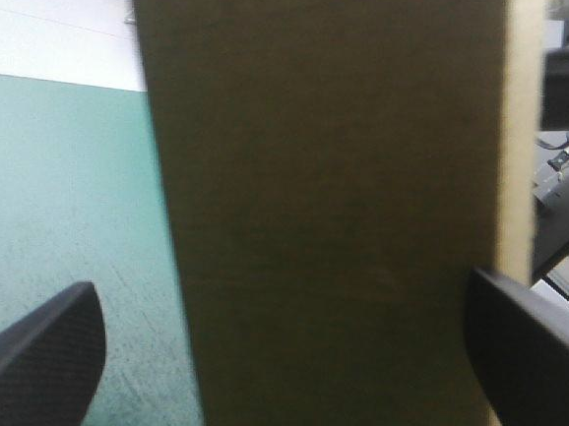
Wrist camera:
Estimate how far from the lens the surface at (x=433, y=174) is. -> 4.6 inches
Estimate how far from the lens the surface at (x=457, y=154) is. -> 4.5 inches
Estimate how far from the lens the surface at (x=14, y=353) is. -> 3.3 inches
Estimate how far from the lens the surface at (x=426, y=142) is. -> 4.6 inches
